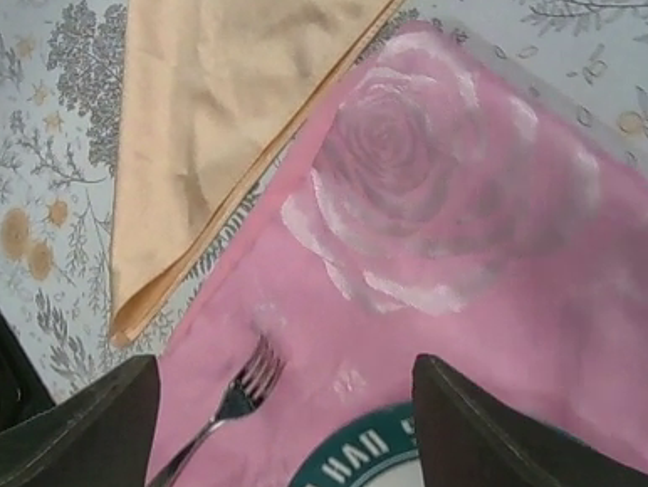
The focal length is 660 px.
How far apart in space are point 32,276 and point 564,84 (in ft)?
1.241

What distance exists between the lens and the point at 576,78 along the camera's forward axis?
27.9 centimetres

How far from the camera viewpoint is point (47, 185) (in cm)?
47.1

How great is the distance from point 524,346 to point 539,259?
0.036 meters

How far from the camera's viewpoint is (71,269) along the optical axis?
0.449 m

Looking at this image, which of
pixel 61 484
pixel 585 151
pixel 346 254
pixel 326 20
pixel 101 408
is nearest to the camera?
pixel 61 484

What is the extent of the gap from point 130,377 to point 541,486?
3.10 inches

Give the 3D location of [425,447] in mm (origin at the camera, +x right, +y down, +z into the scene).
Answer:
(21, 42, 134)

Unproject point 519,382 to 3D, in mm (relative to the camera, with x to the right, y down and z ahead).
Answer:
(79, 56, 268)

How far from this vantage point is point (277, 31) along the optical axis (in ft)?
1.197

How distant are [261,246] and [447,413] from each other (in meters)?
0.239

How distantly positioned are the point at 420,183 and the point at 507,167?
0.040 meters

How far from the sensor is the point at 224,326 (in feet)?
1.167

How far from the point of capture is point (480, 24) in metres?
0.304

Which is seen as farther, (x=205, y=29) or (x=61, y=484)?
(x=205, y=29)

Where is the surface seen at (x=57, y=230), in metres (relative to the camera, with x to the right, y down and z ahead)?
(-0.189, -0.009, 0.461)

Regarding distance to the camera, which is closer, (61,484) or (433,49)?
(61,484)

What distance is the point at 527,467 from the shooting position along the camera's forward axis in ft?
0.275

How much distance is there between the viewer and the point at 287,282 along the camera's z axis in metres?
0.337

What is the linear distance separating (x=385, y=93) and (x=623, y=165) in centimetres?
10.3

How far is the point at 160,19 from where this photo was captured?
41.6 cm

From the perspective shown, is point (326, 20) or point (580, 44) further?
point (326, 20)

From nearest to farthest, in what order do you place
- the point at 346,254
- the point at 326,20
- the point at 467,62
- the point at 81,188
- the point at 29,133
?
the point at 467,62 < the point at 346,254 < the point at 326,20 < the point at 81,188 < the point at 29,133
